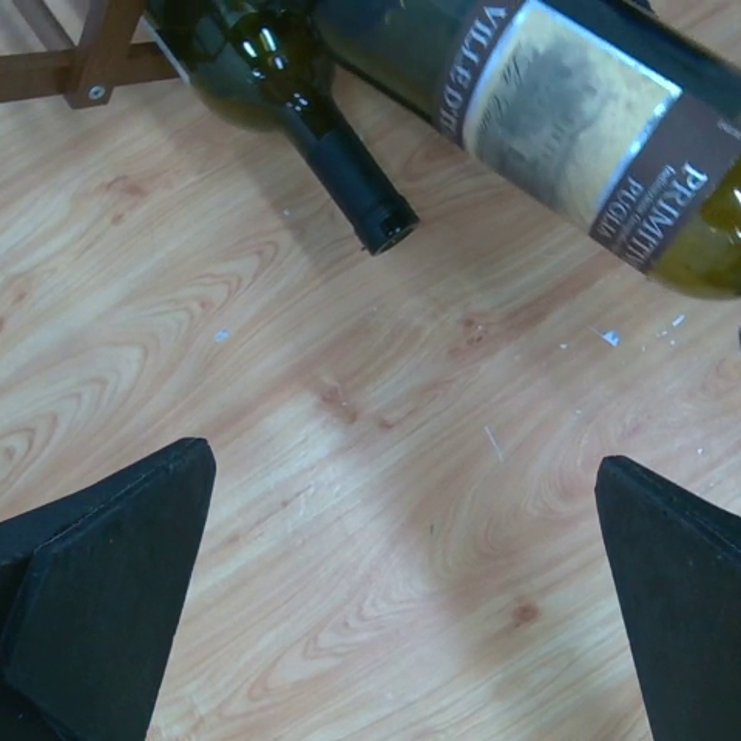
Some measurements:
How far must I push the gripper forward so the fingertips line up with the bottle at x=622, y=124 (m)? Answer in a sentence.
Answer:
Looking down the gripper's axis, the fingertips are behind the bottle at x=622, y=124 by 0.121 m.
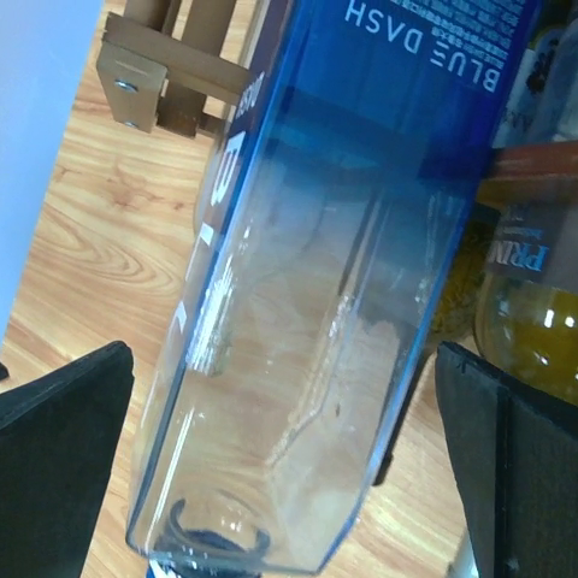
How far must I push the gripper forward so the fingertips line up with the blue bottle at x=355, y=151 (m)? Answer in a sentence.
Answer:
Looking down the gripper's axis, the fingertips are behind the blue bottle at x=355, y=151 by 0.024 m.
